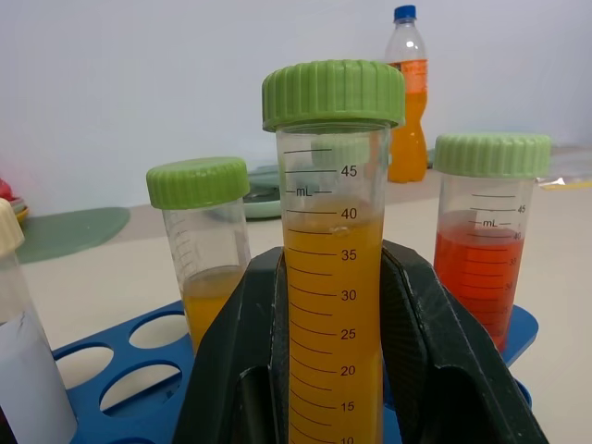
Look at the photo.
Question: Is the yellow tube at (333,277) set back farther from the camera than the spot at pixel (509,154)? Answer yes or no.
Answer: No.

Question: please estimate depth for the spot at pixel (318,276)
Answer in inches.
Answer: 3.4in.

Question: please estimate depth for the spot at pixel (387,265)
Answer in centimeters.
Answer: 8.4cm.

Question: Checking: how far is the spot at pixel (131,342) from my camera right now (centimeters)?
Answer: 18.3cm.

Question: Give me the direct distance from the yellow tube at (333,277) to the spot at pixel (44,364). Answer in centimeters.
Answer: 9.7cm.

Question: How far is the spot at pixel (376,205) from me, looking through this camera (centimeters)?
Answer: 8.6cm.

